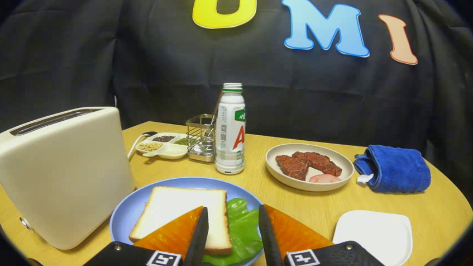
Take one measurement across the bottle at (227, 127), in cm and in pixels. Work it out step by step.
Real size ~ 6.0 cm
Edge pixels: (215, 127), (245, 129)
Apparent size = sqrt((245 - 215)**2 + (129 - 127)**2) = 30 px
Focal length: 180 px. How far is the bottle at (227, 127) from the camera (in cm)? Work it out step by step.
Distance from the camera = focal length * real size / apparent size = 180 * 6.0 / 30 = 36.0 cm
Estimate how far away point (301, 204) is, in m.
0.286
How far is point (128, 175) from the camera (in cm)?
26.3
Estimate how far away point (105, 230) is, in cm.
18.0
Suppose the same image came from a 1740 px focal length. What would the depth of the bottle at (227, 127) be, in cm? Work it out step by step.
Distance from the camera = focal length * real size / apparent size = 1740 * 6.0 / 30 = 348.0 cm
